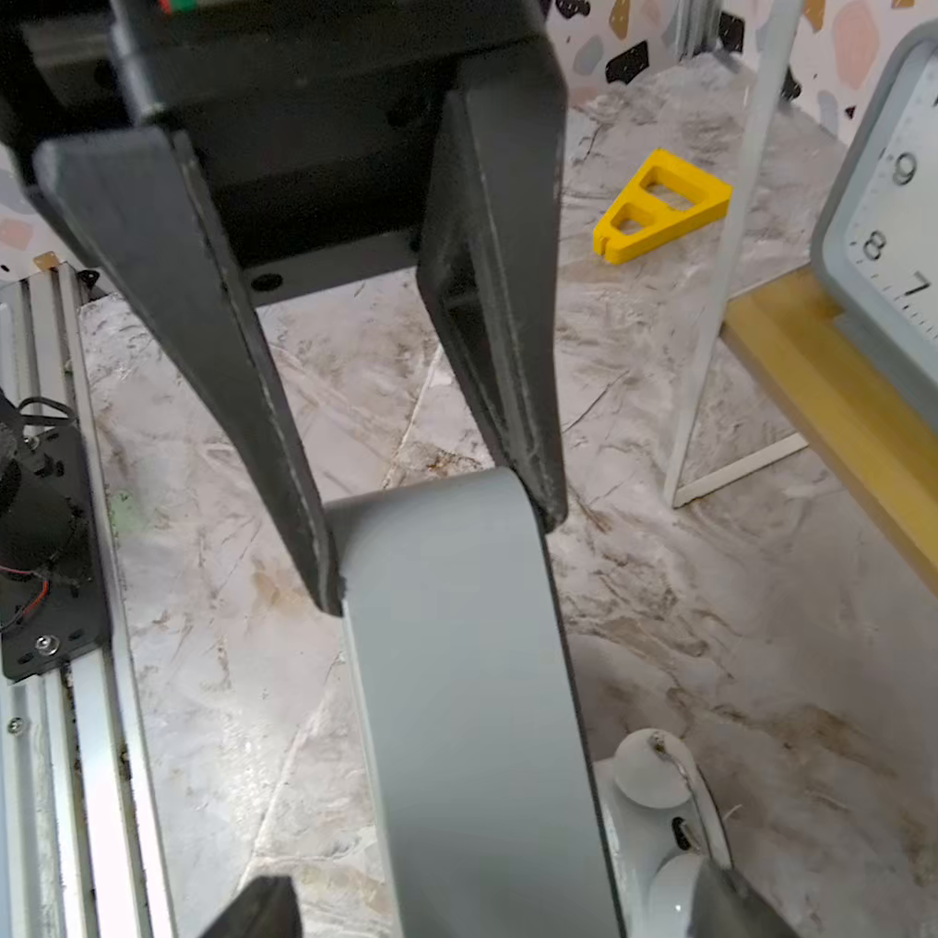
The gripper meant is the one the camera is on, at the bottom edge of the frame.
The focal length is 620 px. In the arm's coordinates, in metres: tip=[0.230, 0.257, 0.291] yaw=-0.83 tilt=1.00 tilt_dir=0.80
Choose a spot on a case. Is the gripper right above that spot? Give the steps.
Case: at (466, 730)
Spot straight below the gripper: (510, 910)
Gap right in the picture ≈ -0.008 m
Gap up in the picture ≈ 0.027 m
Picture right, in the arm's axes = (cos(yaw), sin(yaw)) = (cos(-0.83), sin(-0.83)) = (0.675, -0.738)
Picture up, in the arm's axes = (-sin(yaw), cos(yaw)) = (0.738, 0.675)
Move = gap right × picture right + gap up × picture up = -0.008 × (0.675, -0.738) + 0.027 × (0.738, 0.675) = (0.015, 0.024) m
Target = tip + move = (0.230, 0.257) + (0.015, 0.024) = (0.245, 0.281) m
Length of the move = √(0.015² + 0.024²) = 0.028 m
Lined up (within 0.02 m)? 0.028 ≥ 0.02, so no
